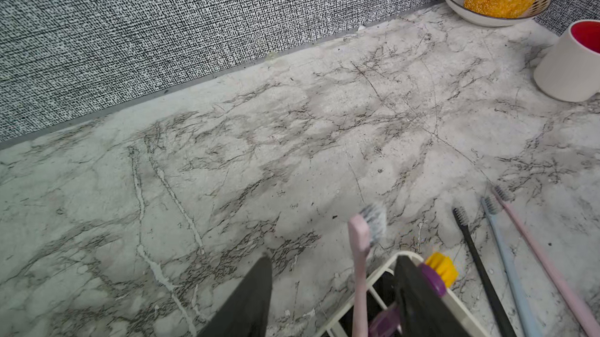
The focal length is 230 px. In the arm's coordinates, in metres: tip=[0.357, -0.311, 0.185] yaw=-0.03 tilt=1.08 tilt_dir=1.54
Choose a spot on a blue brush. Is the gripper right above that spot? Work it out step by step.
Blue brush: pixel (528, 322)
Spot straight below the gripper: (332, 293)
Offset right in the picture ≈ 0.184 m
Offset up in the picture ≈ -0.024 m
Picture right, in the arm's axes = (cos(yaw), sin(yaw)) = (cos(-0.03), sin(-0.03)) = (1.000, -0.030)
Picture up, in the arm's axes = (-sin(yaw), cos(yaw)) = (0.030, 1.000)
Move = offset right · picture right + offset up · picture up = 0.184 · (1.000, -0.030) + (-0.024) · (0.030, 1.000) = (0.183, -0.030) m
Target = tip + move = (0.357, -0.311) + (0.183, -0.030) = (0.540, -0.341) m
Distance to move = √(0.183² + (-0.030)²) = 0.185 m
Lined up (within 0.02 m)? 0.185 ≥ 0.02, so no
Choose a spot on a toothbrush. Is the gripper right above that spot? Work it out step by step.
Toothbrush: pixel (576, 305)
Spot straight below the gripper: (332, 293)
Offset right in the picture ≈ 0.236 m
Offset up in the picture ≈ -0.012 m
Picture right, in the arm's axes = (cos(yaw), sin(yaw)) = (cos(-0.03), sin(-0.03)) = (1.000, -0.030)
Picture up, in the arm's axes = (-sin(yaw), cos(yaw)) = (0.030, 1.000)
Move = offset right · picture right + offset up · picture up = 0.236 · (1.000, -0.030) + (-0.012) · (0.030, 1.000) = (0.236, -0.019) m
Target = tip + move = (0.357, -0.311) + (0.236, -0.019) = (0.593, -0.330) m
Distance to move = √(0.236² + (-0.019)²) = 0.237 m
Lined up (within 0.02 m)? 0.237 ≥ 0.02, so no
